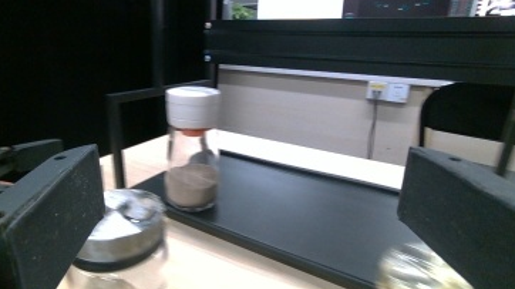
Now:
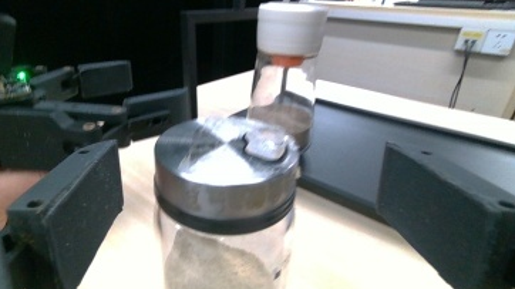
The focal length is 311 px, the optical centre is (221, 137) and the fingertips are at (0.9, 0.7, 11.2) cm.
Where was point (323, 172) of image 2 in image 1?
[227, 219]
